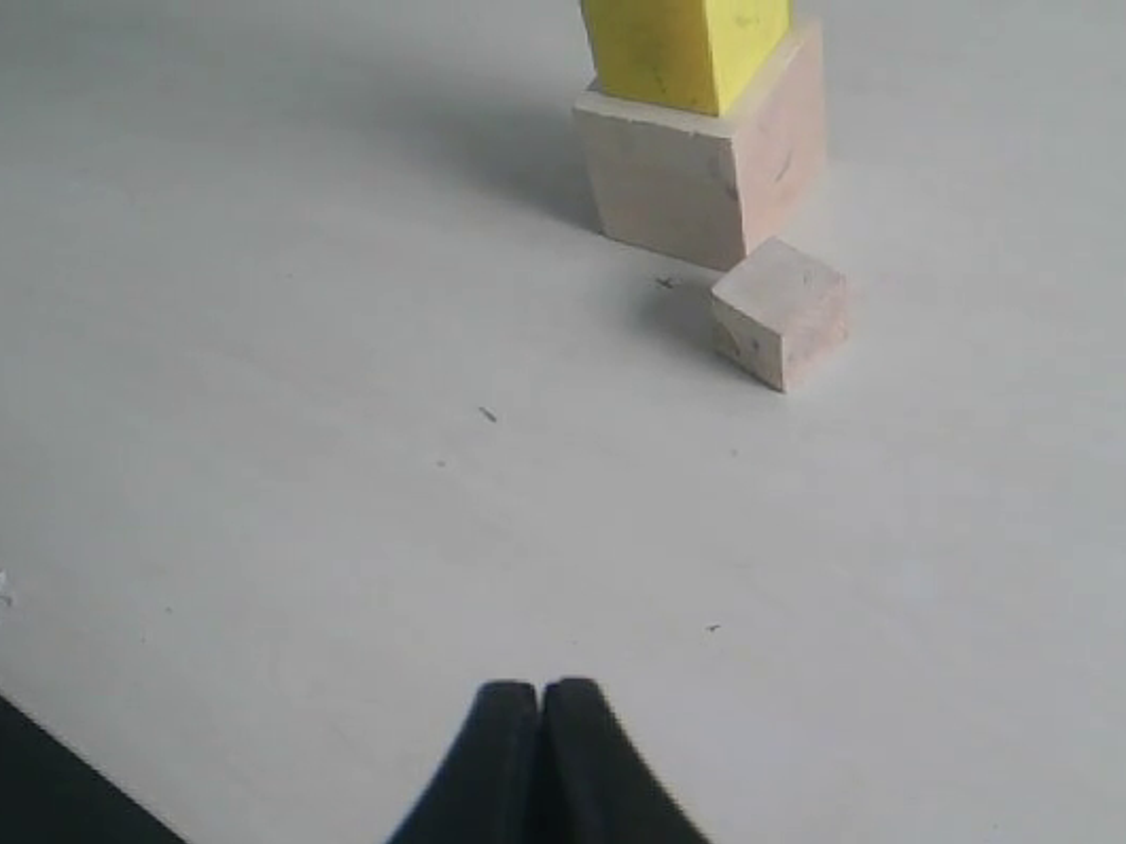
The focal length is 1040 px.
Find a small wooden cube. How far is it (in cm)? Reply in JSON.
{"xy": [781, 302], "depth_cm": 42.1}
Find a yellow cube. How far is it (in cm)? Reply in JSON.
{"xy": [683, 54], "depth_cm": 41.6}
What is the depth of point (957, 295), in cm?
44.8
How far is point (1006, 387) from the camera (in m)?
0.42
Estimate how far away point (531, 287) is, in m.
0.52
